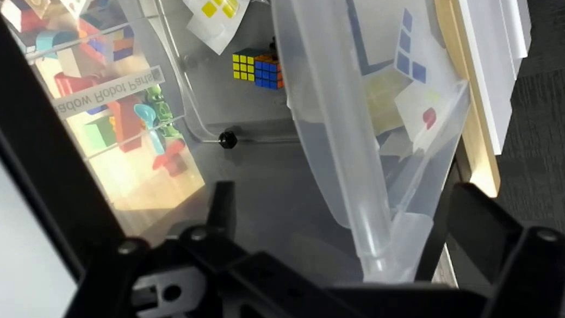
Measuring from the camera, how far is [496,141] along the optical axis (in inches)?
18.60

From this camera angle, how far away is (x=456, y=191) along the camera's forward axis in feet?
0.526

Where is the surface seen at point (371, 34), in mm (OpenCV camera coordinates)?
(62, -87, 281)

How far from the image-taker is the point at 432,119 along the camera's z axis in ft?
1.034

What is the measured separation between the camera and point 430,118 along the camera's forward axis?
31.5 cm

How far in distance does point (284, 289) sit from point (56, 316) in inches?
2.93

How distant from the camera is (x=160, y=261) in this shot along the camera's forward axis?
110 mm

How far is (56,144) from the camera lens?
0.360 feet

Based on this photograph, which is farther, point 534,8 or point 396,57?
point 534,8

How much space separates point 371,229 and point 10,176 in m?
0.124

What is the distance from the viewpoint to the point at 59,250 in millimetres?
110

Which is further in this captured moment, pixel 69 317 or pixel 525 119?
pixel 525 119

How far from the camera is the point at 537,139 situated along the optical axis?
1238 millimetres

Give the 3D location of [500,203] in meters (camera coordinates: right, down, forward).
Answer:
(0.738, 0.149, 1.382)

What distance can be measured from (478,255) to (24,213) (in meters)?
0.144

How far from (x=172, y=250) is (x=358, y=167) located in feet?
0.253

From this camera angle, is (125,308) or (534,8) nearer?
(125,308)

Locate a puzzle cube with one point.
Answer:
(266, 70)
